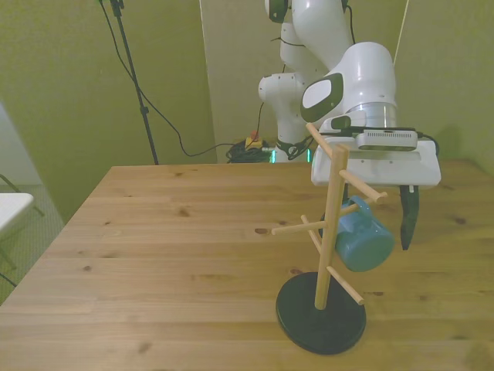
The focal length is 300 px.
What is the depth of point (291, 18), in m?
0.801
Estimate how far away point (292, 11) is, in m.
0.779
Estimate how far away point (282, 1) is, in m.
0.758
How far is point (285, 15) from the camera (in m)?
0.790
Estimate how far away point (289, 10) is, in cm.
77.9
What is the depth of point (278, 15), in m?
0.795
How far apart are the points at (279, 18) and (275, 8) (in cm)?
3.0
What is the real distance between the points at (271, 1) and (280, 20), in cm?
5.3
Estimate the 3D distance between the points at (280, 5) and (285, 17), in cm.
3.7
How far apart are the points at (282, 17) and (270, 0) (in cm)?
5.1
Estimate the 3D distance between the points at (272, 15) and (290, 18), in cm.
4.9
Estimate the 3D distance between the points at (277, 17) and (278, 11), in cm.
1.5
